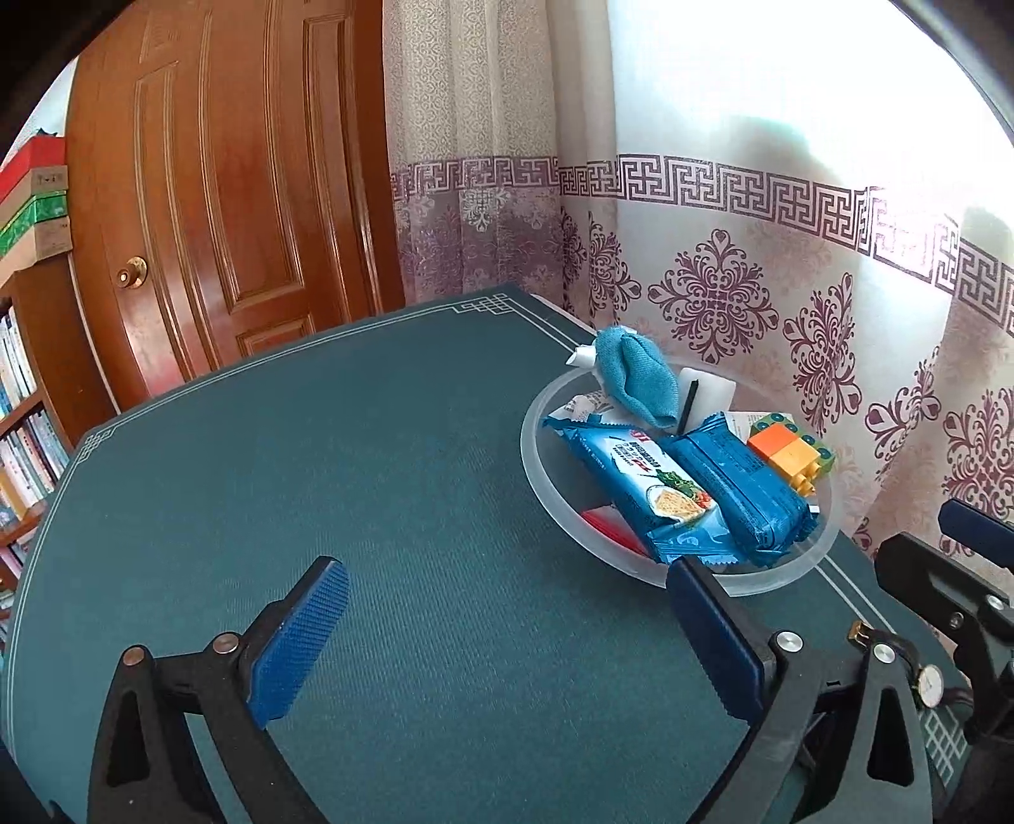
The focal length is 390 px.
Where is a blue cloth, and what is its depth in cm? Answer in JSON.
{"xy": [639, 379], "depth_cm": 20.9}
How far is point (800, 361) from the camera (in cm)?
27.6
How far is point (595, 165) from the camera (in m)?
0.384
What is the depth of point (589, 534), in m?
0.183
